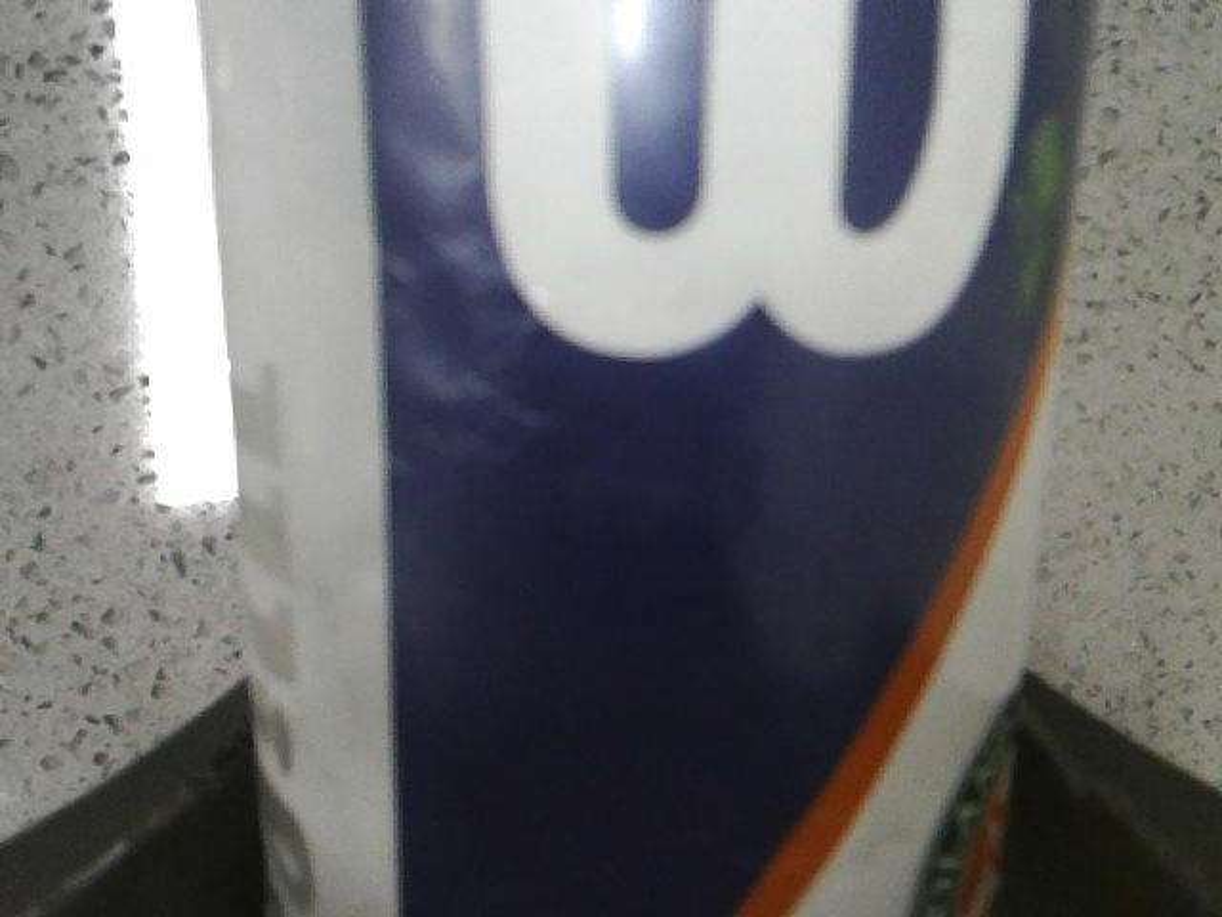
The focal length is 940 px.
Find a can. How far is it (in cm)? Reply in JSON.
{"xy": [642, 310], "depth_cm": 6.0}
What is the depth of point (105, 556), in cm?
13.8
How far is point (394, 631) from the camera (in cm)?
6.5
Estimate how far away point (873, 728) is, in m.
0.070
